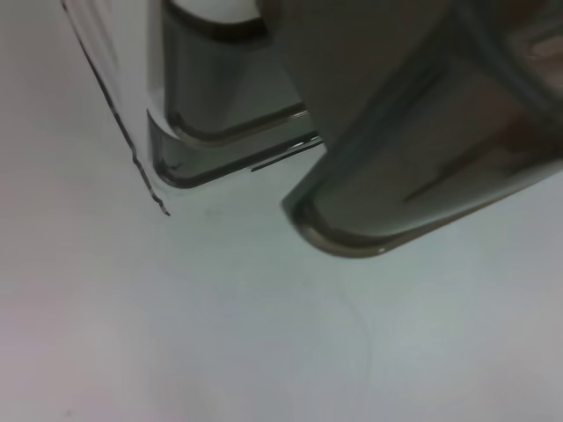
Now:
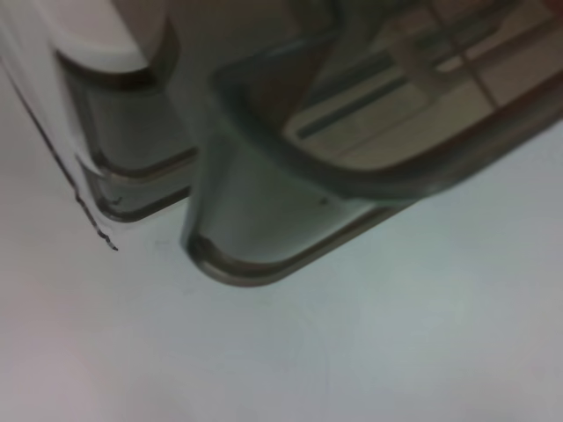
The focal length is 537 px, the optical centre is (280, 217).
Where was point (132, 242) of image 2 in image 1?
[185, 209]
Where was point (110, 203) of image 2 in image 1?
[168, 167]
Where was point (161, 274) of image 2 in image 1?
[211, 244]
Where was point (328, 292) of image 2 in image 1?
[379, 280]
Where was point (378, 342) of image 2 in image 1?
[426, 336]
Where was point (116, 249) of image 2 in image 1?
[168, 214]
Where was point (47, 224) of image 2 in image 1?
[103, 183]
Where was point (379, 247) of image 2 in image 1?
[436, 239]
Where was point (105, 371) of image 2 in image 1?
[148, 336]
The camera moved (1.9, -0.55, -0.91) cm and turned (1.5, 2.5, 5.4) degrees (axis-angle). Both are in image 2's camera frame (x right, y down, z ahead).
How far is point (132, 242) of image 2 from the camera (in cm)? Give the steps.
Match in image 1: (185, 209)
Lens distortion: small
With the camera's turn undone = (185, 209) rotated by (-1.5, -2.5, -5.4) degrees = (161, 233)
Parallax in x = 161 - 132 = 29 px
Pixels from centre = 161 - 280 = -119 px
Depth = (focal length * move right - pixels from centre * move ahead) / parallax = (537 * 1.9 - (-119) * (-0.91)) / 29 = (1020.3 - 108.29) / 29 = 912.01 / 29 = 31.4 cm
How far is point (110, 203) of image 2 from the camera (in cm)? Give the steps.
Match in image 1: (168, 167)
Lens distortion: small
With the camera's turn undone = (168, 167) rotated by (-1.5, -2.5, -5.4) degrees = (140, 193)
Parallax in x = 140 - 110 = 30 px
Pixels from centre = 140 - 280 = -140 px
Depth = (focal length * move right - pixels from centre * move ahead) / parallax = (537 * 1.9 - (-140) * (-0.91)) / 30 = (1020.3 - 127.4) / 30 = 892.9 / 30 = 29.8 cm
